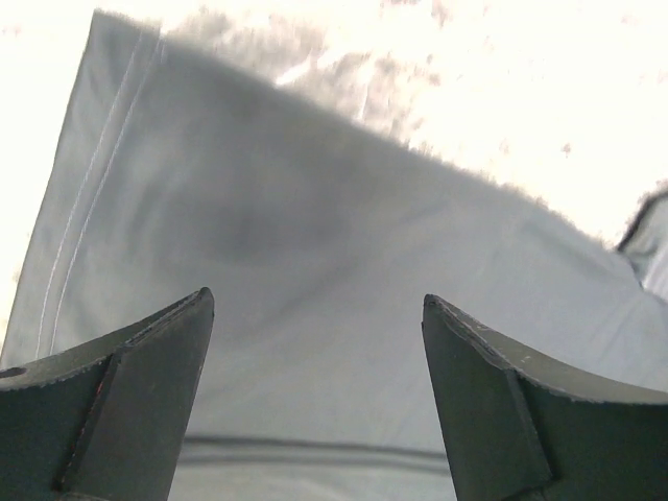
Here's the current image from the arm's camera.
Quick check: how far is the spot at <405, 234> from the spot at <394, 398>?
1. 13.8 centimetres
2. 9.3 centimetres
1
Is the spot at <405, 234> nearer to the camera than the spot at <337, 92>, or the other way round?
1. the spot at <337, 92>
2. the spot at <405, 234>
1
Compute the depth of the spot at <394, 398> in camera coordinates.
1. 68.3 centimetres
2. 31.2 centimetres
2
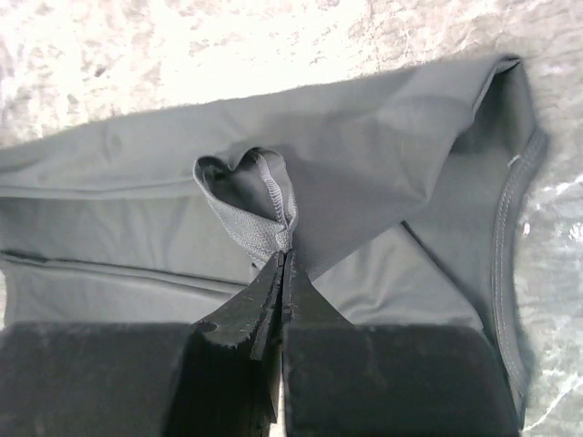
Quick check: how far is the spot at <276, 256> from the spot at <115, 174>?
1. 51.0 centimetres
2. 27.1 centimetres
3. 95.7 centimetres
2
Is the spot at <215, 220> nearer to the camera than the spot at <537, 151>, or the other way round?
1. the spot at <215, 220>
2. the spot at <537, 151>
2
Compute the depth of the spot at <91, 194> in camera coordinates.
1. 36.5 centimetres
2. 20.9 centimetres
1
